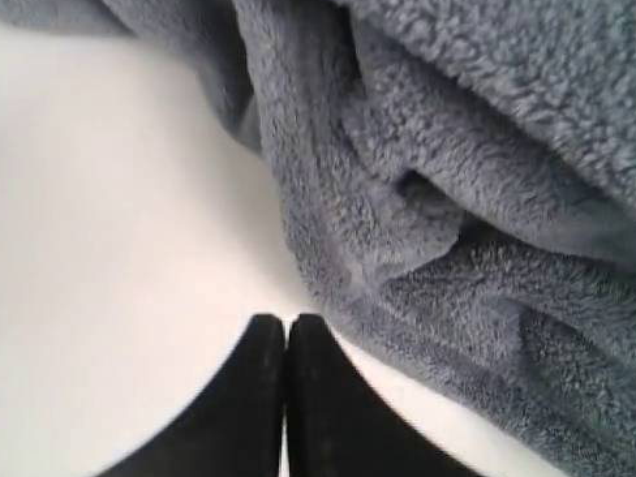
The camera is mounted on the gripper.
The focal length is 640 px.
What margin of depth does the spot at pixel <71, 332> have over the spot at pixel <145, 30>?
Answer:
around 44 millimeters
Estimate the distance from the camera to the spot at pixel <538, 441>.
Answer:
around 229 millimeters
I need to know: is the spot at pixel <489, 271> over 100 millimeters from the camera? Answer yes or no.
Answer:
yes
How far from the spot at pixel <563, 288> is the spot at pixel <538, 441>?
Answer:
around 57 millimeters
Compare the depth of the spot at pixel <249, 443> and the spot at pixel <563, 288>. Which is farther?
Answer:
the spot at pixel <563, 288>
